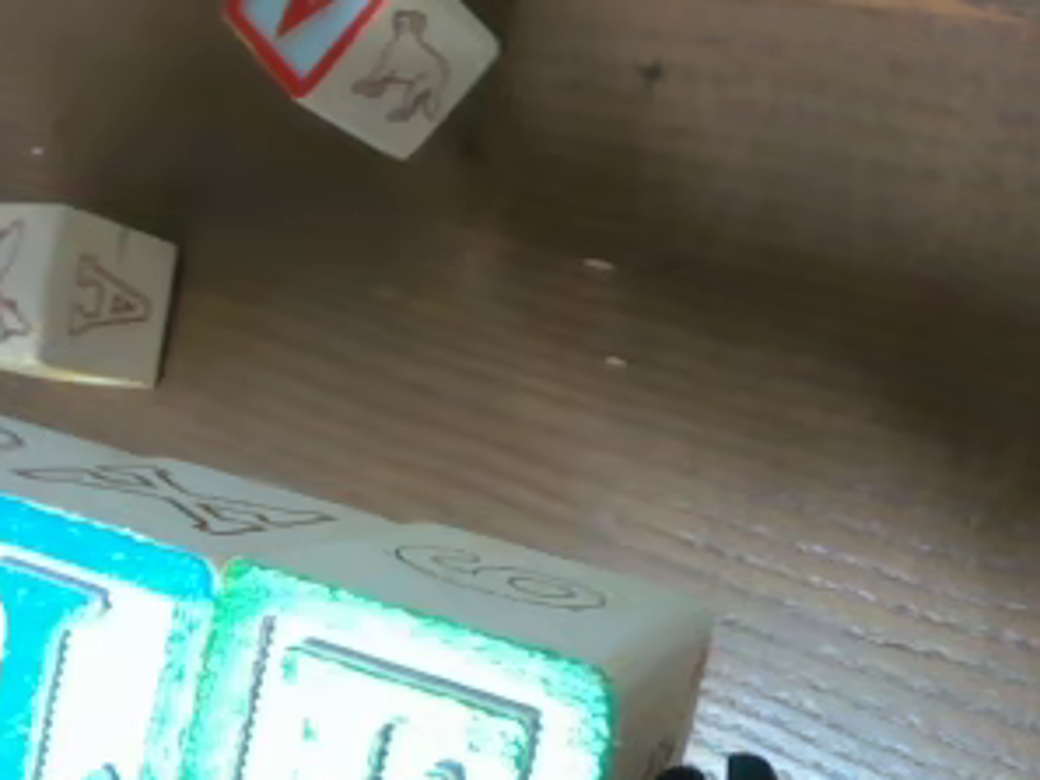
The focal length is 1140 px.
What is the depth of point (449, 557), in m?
0.094
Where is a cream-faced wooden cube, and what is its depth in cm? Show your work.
Pixel: (54, 274)
Edges: (40, 376), (71, 208)
Size in the image = sqrt((71 - 40)^2 + (376 - 208)^2) = 171 px
True size ≈ 3.2 cm
Distance = focal length * true size / size in the image = 1140 * 3.2 / 171 = 21.3 cm
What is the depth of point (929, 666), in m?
0.169
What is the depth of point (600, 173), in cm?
20.0
